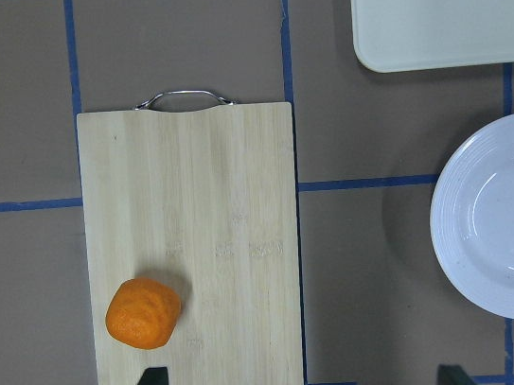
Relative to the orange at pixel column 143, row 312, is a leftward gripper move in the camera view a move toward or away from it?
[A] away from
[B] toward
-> [B] toward
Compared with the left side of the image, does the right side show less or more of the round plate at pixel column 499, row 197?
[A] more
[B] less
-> [A] more
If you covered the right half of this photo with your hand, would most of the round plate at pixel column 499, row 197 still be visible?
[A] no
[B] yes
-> [A] no
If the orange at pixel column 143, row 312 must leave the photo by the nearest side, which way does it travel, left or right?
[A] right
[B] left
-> [B] left
